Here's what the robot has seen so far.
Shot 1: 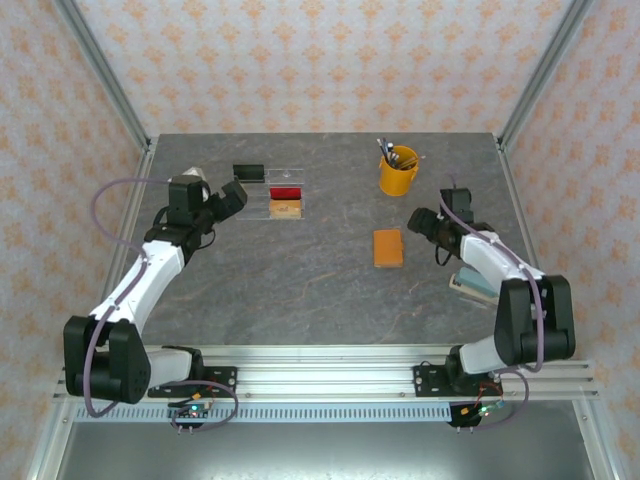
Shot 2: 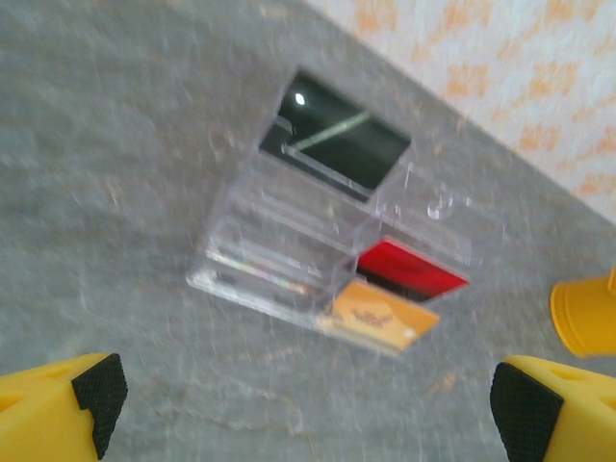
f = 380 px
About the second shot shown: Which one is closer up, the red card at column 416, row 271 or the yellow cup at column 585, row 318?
the red card
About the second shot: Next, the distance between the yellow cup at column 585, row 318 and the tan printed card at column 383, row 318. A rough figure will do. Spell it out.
twelve inches
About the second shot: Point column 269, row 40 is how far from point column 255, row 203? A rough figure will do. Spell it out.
eight inches
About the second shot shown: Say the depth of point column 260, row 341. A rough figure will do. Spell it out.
eleven inches
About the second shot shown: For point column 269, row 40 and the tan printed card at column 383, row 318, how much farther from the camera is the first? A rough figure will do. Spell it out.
three inches
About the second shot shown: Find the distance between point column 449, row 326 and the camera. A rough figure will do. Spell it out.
fourteen inches
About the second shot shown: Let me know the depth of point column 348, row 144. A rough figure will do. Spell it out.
nine inches
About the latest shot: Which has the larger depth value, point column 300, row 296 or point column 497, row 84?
point column 497, row 84
